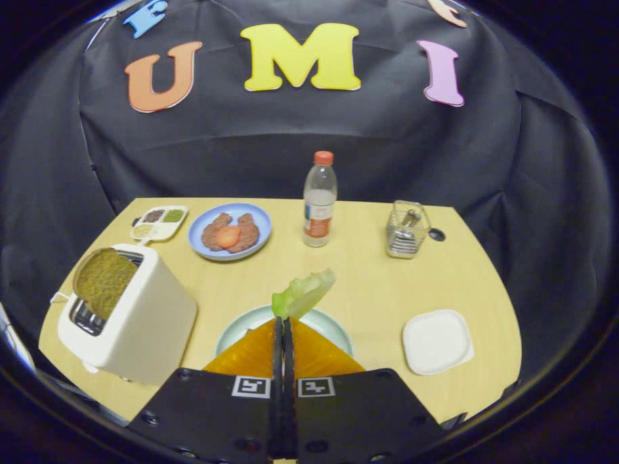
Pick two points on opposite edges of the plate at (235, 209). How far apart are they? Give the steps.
Actual span ≈ 20.4 cm
Edges: (189, 239), (271, 225)
Span in the image = √((271 - 189)² + (239 - 225)²) = 83 px
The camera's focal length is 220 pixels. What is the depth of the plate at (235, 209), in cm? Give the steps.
Distance = focal length · actual span / span in the image = 220 · 20.4 / 83 = 54.1 cm
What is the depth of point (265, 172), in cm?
73.2
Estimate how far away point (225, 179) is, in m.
0.75
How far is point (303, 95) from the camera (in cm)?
55.8
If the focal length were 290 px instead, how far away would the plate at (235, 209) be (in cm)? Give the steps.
Distance = focal length · actual span / span in the image = 290 · 20.4 / 83 = 71.3 cm
